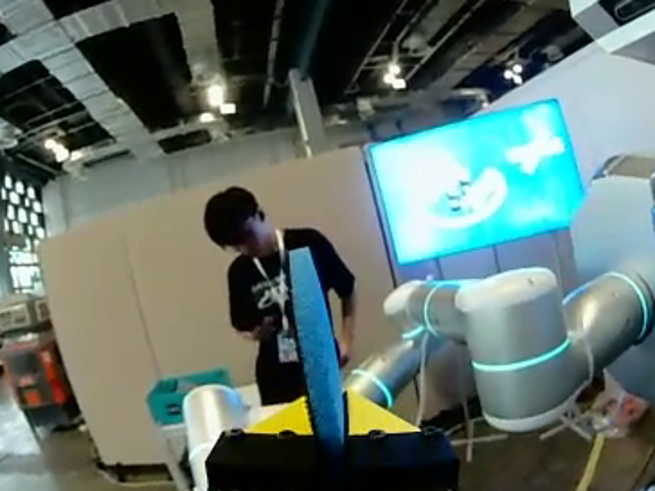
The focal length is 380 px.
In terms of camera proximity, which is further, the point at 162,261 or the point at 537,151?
the point at 162,261

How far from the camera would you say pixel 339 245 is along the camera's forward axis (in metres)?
2.178

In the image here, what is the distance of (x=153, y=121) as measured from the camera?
606.6cm

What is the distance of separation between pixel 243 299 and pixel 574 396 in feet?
4.064

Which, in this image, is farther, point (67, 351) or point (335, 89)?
point (335, 89)

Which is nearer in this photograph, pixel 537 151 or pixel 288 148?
pixel 537 151

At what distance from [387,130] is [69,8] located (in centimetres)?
563.0

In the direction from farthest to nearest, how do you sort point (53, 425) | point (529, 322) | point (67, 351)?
point (53, 425)
point (67, 351)
point (529, 322)

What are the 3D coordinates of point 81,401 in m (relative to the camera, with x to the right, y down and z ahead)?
(-1.771, 1.118, 2.152)

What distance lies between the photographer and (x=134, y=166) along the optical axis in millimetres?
6708

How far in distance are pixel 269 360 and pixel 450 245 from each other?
3.535 ft

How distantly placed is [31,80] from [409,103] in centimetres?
662.6

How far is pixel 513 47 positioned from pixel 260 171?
5951 mm

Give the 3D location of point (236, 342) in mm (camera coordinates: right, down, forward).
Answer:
(-557, 593, 2232)

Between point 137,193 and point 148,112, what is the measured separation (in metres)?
1.672

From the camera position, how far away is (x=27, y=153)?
5649mm

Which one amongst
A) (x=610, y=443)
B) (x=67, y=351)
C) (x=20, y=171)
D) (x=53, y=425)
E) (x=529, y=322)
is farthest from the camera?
(x=20, y=171)

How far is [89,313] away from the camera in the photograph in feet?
7.097

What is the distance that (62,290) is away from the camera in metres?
2.149

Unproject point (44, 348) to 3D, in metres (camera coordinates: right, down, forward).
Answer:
(-3.055, 1.095, 3.155)

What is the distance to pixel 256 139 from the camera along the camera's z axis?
686.8 centimetres

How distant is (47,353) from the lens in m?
3.160

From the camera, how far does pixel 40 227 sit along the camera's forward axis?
20.384ft
